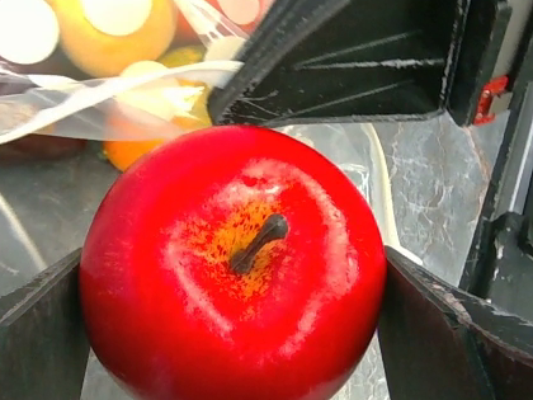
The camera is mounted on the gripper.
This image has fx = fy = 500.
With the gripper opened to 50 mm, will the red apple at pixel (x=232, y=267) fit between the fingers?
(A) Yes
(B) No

(B)

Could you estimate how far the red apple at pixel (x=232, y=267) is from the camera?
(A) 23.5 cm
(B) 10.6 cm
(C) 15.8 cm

(B)

